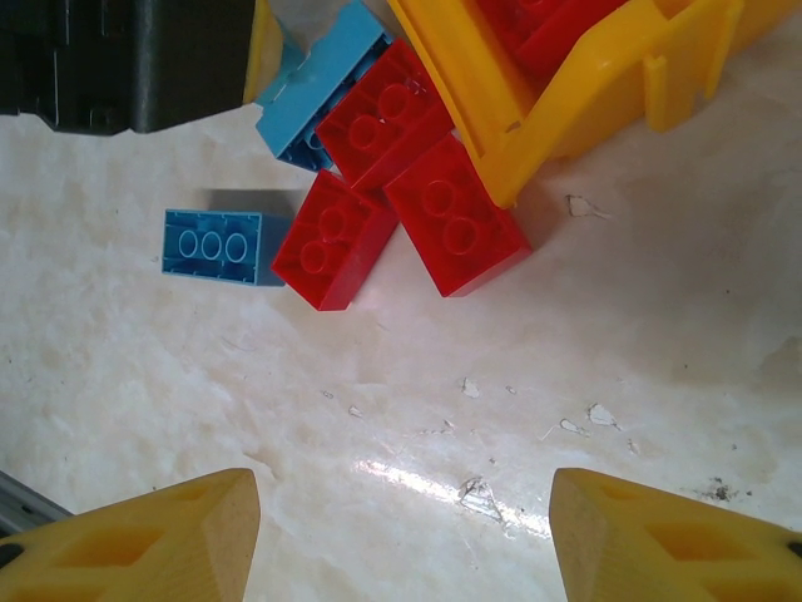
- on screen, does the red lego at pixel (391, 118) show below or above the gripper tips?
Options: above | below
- above
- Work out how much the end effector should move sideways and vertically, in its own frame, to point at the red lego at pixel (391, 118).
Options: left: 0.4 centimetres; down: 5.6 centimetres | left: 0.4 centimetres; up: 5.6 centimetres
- left: 0.4 centimetres; up: 5.6 centimetres
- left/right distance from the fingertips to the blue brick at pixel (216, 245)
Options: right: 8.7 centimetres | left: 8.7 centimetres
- left: 8.7 centimetres
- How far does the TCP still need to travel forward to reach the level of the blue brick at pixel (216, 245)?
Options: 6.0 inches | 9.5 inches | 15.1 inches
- 6.0 inches
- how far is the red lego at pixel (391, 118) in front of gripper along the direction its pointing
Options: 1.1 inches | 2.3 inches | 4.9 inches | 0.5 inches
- 4.9 inches
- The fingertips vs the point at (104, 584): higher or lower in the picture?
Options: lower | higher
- higher
